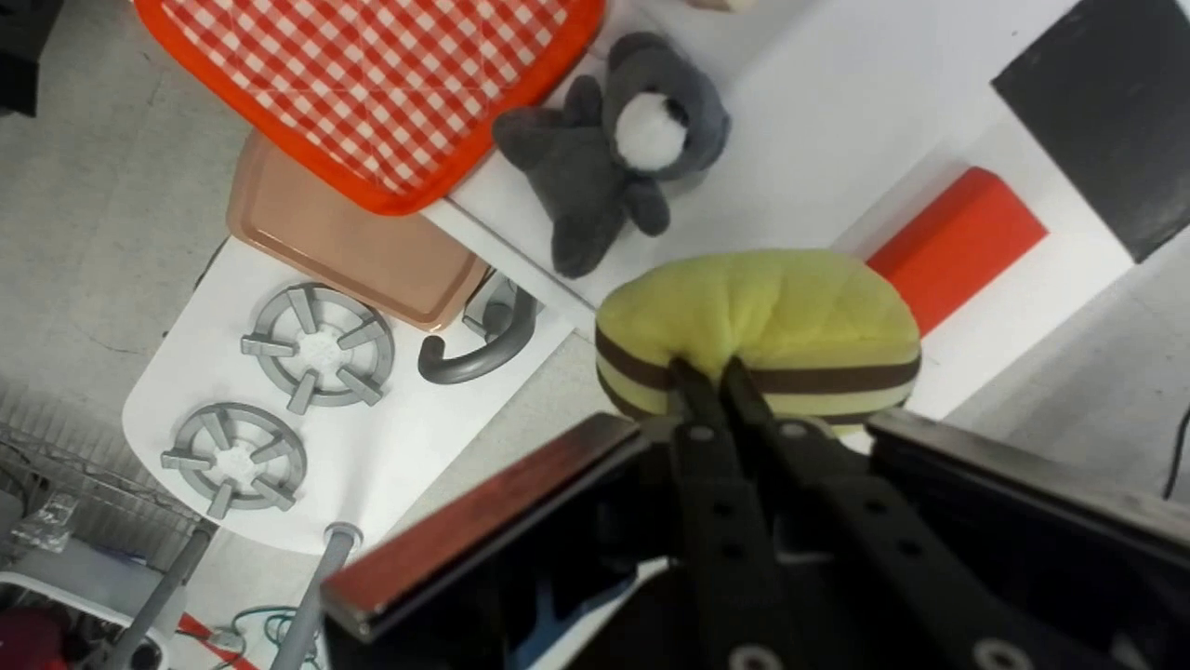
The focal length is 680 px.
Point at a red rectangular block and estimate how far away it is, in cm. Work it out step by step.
Position in the image: (958, 251)
Edge pixels: (924, 209), (986, 285)
Size in pixels = √((986 − 924)² + (285 − 209)²) = 98 px
True size ≈ 3.1 cm
Depth = focal length × true size ÷ size in pixels = 680 × 3.1 ÷ 98 = 21.5 cm
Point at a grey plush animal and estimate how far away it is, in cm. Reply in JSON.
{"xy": [580, 181], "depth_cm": 18.8}
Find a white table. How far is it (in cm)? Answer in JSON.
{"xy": [810, 140], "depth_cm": 21.7}
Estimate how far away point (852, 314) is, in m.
0.155
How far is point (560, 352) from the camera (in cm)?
117.1
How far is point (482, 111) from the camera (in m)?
0.203
